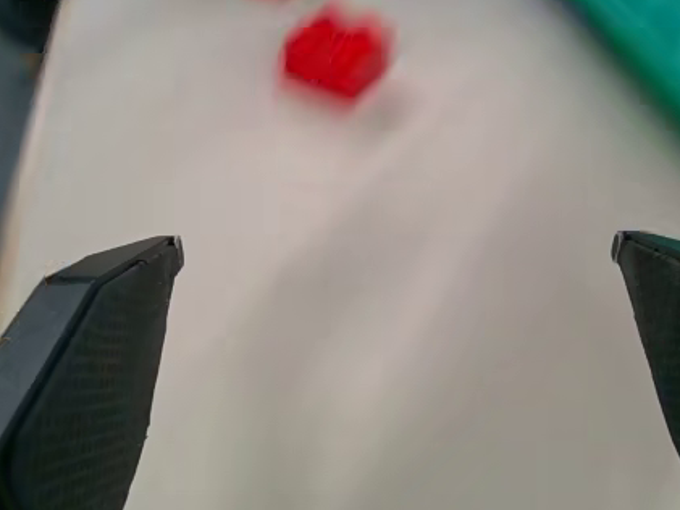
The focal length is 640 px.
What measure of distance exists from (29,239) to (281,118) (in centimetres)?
9.2

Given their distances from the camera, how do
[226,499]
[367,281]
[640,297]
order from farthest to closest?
1. [367,281]
2. [226,499]
3. [640,297]

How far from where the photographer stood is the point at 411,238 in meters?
0.19

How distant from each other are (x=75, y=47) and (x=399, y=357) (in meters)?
0.19

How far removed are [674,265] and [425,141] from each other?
0.15m

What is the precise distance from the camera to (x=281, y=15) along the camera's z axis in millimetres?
278

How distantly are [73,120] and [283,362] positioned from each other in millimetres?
126

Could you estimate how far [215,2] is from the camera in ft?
0.93

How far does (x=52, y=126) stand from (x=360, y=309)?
5.13 inches

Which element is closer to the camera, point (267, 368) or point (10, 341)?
point (10, 341)

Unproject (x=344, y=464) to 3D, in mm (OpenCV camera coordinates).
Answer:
(1, 47, 147)

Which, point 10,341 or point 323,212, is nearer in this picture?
point 10,341

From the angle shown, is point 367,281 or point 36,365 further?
point 367,281

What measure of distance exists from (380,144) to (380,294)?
0.220 feet

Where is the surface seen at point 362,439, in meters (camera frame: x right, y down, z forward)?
(0.005, 0.043, 0.151)

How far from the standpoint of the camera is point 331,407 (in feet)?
0.51

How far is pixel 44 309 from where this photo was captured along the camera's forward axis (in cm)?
7.2

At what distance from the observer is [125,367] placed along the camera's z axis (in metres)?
0.08

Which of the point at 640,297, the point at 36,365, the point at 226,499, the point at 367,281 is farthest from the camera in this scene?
the point at 367,281

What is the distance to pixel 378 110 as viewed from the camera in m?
0.24

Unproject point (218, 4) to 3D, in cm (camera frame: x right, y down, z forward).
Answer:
(-5.5, -11.4, 28.4)

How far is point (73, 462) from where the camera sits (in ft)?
0.22

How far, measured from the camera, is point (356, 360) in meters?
0.17
